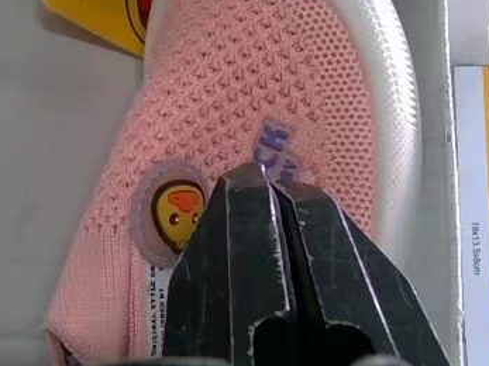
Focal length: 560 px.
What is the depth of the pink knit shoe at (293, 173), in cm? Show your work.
Real size ≈ 7.2 cm
Edges: (127, 118), (413, 214)
Size in the image = √((413 − 127)² + (214 − 118)²) = 302 px
Distance from the camera = focal length × real size / size in the image = 560 × 7.2 / 302 = 13.4 cm
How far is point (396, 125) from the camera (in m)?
0.128
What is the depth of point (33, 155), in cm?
14.0
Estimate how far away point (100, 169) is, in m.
0.153
